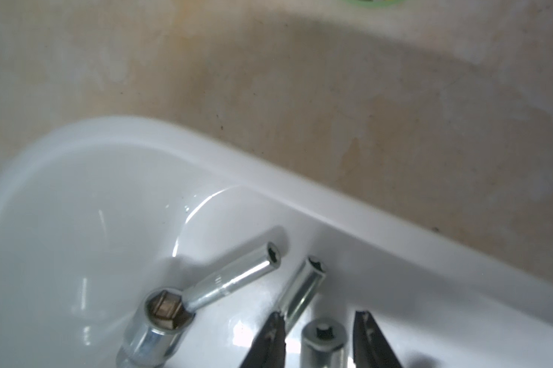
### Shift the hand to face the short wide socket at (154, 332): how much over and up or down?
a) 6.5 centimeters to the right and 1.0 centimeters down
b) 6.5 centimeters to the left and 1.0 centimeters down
b) 6.5 centimeters to the left and 1.0 centimeters down

